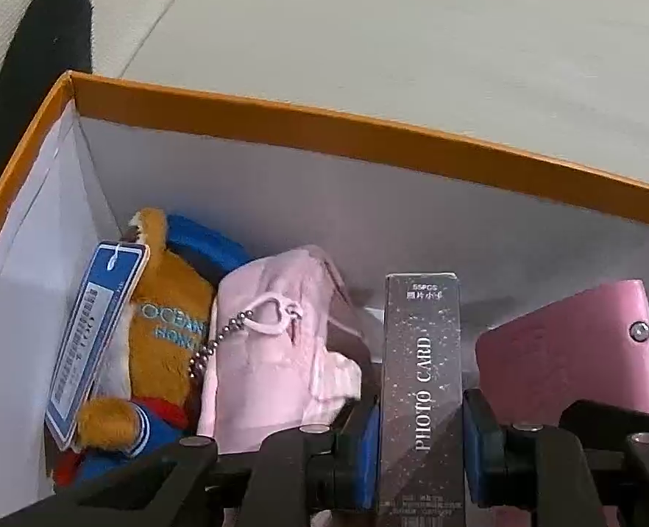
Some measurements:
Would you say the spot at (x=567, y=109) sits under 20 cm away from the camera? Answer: No
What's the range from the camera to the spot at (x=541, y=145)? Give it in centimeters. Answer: 29.8
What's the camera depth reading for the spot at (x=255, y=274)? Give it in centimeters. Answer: 15.1
